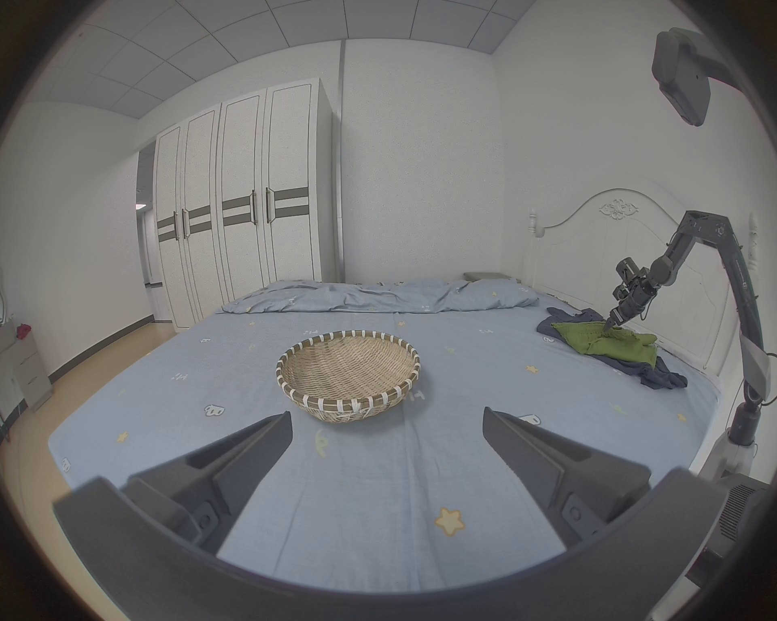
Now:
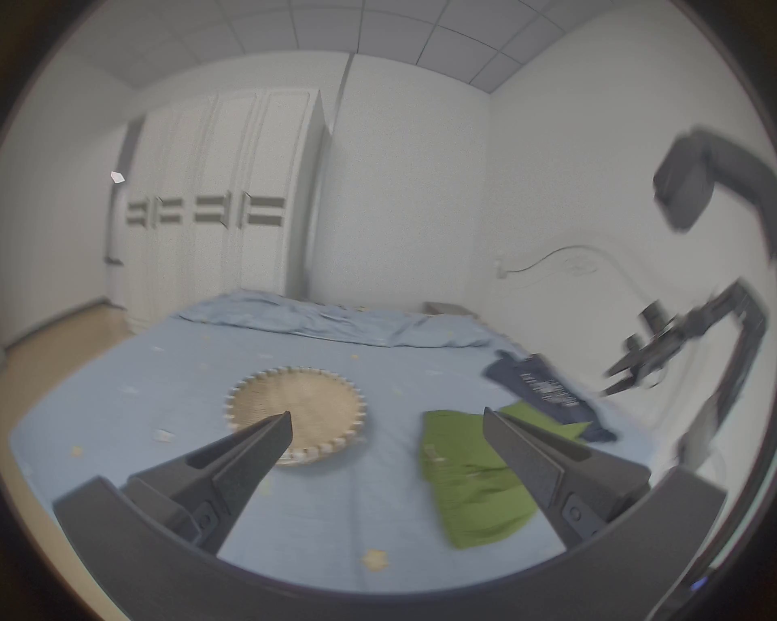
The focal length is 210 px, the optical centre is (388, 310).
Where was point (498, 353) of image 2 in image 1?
[548, 310]
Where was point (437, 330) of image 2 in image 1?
[481, 293]
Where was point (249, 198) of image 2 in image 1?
[273, 193]
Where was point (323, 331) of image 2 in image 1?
[366, 305]
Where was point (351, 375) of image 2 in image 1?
[400, 339]
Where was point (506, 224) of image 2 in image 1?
[535, 179]
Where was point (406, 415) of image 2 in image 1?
[463, 370]
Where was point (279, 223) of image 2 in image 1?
[307, 212]
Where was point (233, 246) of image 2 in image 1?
[266, 242]
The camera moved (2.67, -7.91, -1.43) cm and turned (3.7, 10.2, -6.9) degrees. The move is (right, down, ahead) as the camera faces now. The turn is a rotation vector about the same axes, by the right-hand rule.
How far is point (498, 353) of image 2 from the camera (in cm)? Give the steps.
Same point in image 1: (548, 310)
Lens distortion: too large to triangulate
Depth by eye ≈ 102.0 cm
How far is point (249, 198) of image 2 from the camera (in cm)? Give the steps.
Same point in image 1: (273, 193)
Lens distortion: too large to triangulate
Depth by eye ≈ 109.6 cm
